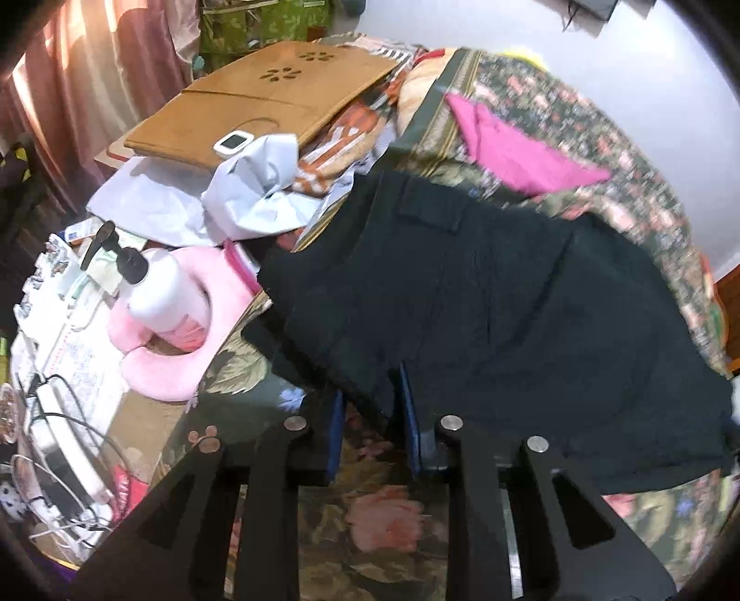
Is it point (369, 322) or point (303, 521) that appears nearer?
point (303, 521)

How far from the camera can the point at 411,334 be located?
14.4 centimetres

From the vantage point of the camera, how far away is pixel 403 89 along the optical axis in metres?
0.41

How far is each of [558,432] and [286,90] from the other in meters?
0.54

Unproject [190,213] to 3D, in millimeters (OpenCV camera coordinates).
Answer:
(-258, -121, 334)

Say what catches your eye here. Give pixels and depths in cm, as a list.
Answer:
- pants [486, 301]: 16.2 cm
- floral bedspread [383, 507]: 10.2 cm

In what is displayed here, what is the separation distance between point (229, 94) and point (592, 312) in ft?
1.86

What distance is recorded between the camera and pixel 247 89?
356 millimetres

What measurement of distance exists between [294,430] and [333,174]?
36.0cm

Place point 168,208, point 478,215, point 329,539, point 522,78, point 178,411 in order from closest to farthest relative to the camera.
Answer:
point 329,539 < point 478,215 < point 178,411 < point 168,208 < point 522,78

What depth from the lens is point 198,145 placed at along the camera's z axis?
289 millimetres

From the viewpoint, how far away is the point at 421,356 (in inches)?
5.42

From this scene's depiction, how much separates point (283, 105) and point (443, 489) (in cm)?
47.8

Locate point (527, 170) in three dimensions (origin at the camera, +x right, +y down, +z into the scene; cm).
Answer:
(21.8, -17.9, 32.6)

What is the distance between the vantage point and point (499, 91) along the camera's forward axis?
0.41m

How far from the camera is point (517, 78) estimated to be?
436 millimetres

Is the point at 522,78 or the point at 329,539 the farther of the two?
the point at 522,78

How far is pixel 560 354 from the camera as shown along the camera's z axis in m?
0.14
